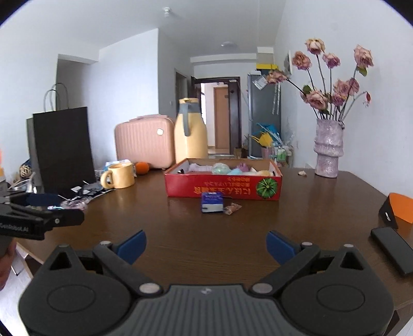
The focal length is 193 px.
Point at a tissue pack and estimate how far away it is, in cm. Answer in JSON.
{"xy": [211, 202], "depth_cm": 45.3}
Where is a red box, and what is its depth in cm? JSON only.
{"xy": [222, 187], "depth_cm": 52.1}
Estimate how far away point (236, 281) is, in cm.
25.0
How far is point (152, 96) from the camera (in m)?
2.813
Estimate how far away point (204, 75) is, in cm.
444.7
